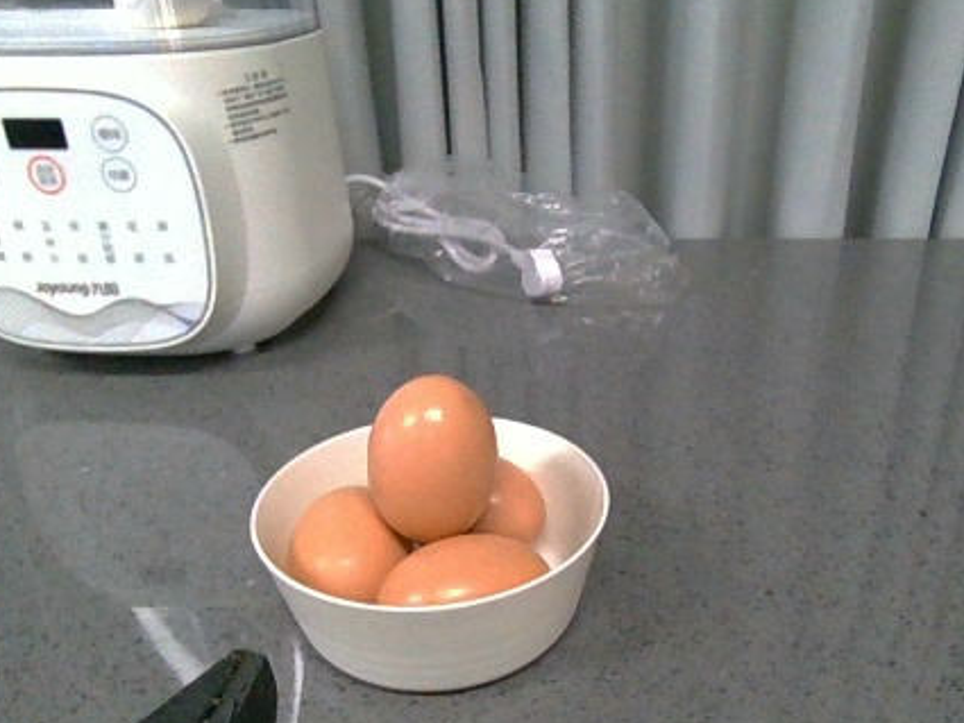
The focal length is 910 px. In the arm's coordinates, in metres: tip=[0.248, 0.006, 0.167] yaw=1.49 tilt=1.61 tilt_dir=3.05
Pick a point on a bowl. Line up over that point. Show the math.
Bowl: at (423, 640)
Where the gripper would land: below the picture
Gap right in the picture ≈ -0.047 m
Gap up in the picture ≈ 0.132 m
Picture right, in the arm's axes = (cos(yaw), sin(yaw)) = (cos(1.49), sin(1.49)) = (0.081, 0.997)
Picture up, in the arm's axes = (-sin(yaw), cos(yaw)) = (-0.997, 0.081)
Move = gap right × picture right + gap up × picture up = -0.047 × (0.081, 0.997) + 0.132 × (-0.997, 0.081) = (-0.135, -0.036) m
Goal = tip + move = (0.248, 0.006) + (-0.135, -0.036) = (0.113, -0.030) m
Length of the move = √((-0.135)² + (-0.036)²) = 0.140 m
Lined up to begin with (within 0.02 m)? 0.140 ≥ 0.02, so no
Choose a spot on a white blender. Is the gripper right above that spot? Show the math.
White blender: at (107, 132)
Where the gripper would land: below the picture
Gap right in the picture ≈ -0.216 m
Gap up in the picture ≈ 0.371 m
Picture right, in the arm's axes = (cos(yaw), sin(yaw)) = (cos(1.49), sin(1.49)) = (0.081, 0.997)
Picture up, in the arm's axes = (-sin(yaw), cos(yaw)) = (-0.997, 0.081)
Move = gap right × picture right + gap up × picture up = -0.216 × (0.081, 0.997) + 0.371 × (-0.997, 0.081) = (-0.387, -0.185) m
Goal = tip + move = (0.248, 0.006) + (-0.387, -0.185) = (-0.139, -0.179) m
Length of the move = √((-0.387)² + (-0.185)²) = 0.429 m
Lined up (within 0.02 m)? 0.429 ≥ 0.02, so no
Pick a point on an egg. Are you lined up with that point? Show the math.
Egg: at (434, 456)
Where the gripper would land: below the picture
Gap right in the picture ≈ -0.045 m
Gap up in the picture ≈ 0.173 m
Picture right, in the arm's axes = (cos(yaw), sin(yaw)) = (cos(1.49), sin(1.49)) = (0.081, 0.997)
Picture up, in the arm's axes = (-sin(yaw), cos(yaw)) = (-0.997, 0.081)
Move = gap right × picture right + gap up × picture up = -0.045 × (0.081, 0.997) + 0.173 × (-0.997, 0.081) = (-0.176, -0.031) m
Goal = tip + move = (0.248, 0.006) + (-0.176, -0.031) = (0.072, -0.025) m
Length of the move = √((-0.176)² + (-0.031)²) = 0.179 m
Lined up (within 0.02 m)? 0.179 ≥ 0.02, so no
